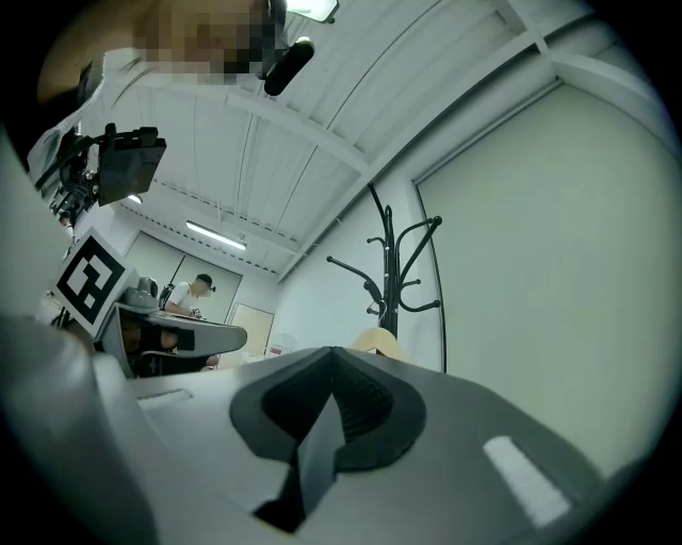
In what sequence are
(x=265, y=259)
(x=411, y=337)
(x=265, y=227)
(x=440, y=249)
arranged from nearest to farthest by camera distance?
(x=411, y=337), (x=440, y=249), (x=265, y=227), (x=265, y=259)

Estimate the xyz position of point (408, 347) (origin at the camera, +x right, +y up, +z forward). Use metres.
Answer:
(0.299, -0.346, 0.630)

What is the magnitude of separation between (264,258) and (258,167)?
2.474 meters

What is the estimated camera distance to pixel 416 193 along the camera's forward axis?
1173 mm

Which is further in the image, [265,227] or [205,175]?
[265,227]

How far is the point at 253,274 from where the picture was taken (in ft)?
13.904

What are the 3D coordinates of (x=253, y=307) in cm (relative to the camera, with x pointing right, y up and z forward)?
(-229.9, -102.2, 388.7)

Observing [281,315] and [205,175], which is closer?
[205,175]

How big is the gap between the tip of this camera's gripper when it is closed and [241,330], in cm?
10.4

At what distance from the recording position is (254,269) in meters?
4.275

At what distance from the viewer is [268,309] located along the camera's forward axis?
4039mm

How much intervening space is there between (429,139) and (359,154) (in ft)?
2.096

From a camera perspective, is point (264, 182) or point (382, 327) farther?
point (264, 182)

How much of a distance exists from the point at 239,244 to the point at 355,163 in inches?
96.94

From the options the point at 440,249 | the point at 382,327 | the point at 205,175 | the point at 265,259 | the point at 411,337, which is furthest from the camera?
the point at 265,259

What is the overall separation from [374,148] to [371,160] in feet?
0.459

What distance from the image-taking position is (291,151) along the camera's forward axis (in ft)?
4.800

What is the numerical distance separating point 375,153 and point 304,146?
0.731 meters

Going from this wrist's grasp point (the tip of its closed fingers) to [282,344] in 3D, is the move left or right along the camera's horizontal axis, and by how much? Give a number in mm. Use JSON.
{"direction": "left", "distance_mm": 679}

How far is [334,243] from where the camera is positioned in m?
1.995

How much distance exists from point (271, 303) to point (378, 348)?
437.1cm

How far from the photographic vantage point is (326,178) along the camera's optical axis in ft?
5.631

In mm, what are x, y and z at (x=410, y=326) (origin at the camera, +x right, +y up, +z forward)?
(320, -262, 672)

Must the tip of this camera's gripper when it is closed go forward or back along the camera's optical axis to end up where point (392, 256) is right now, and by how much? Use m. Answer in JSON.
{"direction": "forward", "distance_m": 0.376}

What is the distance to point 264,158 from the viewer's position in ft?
5.049

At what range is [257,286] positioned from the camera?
4.162m

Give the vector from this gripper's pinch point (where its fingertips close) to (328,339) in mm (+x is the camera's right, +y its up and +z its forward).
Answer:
(-92, -558, 1214)
